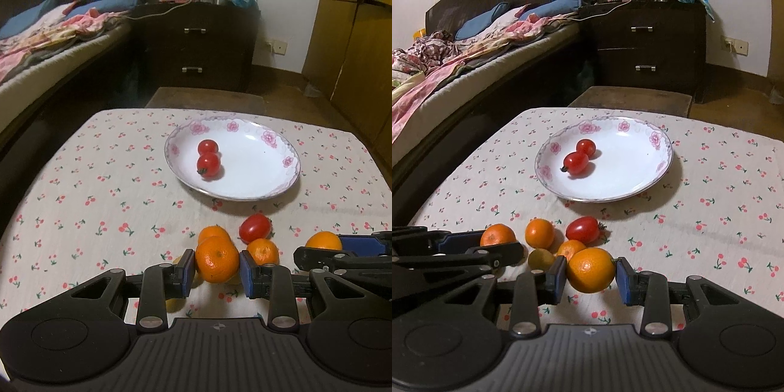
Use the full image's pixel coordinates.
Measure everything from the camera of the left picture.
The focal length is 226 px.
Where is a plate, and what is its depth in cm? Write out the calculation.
Position in the image: (267, 178)
Edges: (164, 152), (300, 165)
Size in pixels = sqrt((300 - 164)^2 + (165 - 152)^2) = 137 px
Actual size ≈ 18.3 cm
Depth = focal length * actual size / size in pixels = 226 * 18.3 / 137 = 30.2 cm
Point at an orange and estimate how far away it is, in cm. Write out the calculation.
Position in the image: (216, 258)
Edges: (213, 236), (221, 282)
Size in pixels = sqrt((221 - 213)^2 + (282 - 236)^2) = 47 px
Actual size ≈ 3.3 cm
Depth = focal length * actual size / size in pixels = 226 * 3.3 / 47 = 15.9 cm
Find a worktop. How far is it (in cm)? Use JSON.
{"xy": [68, 193], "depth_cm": 25.9}
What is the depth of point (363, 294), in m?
0.067
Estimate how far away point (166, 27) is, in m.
0.751
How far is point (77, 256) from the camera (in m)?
0.207
